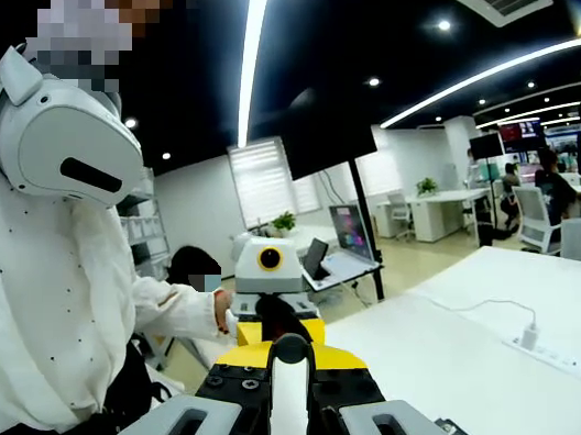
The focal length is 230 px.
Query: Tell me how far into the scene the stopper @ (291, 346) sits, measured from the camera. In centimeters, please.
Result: 10.5
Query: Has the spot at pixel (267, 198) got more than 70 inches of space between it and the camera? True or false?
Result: True
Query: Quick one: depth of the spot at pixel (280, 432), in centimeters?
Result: 29.9
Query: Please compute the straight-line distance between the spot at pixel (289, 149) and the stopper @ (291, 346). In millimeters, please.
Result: 1176
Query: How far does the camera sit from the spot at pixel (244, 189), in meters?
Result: 4.392
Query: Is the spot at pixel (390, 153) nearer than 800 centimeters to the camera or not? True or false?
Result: True
